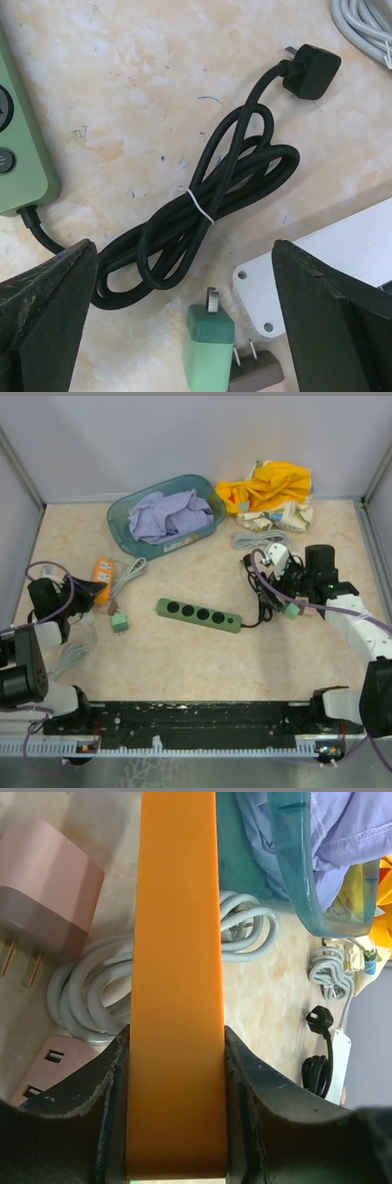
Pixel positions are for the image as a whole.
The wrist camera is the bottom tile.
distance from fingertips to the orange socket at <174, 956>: 3.9 cm
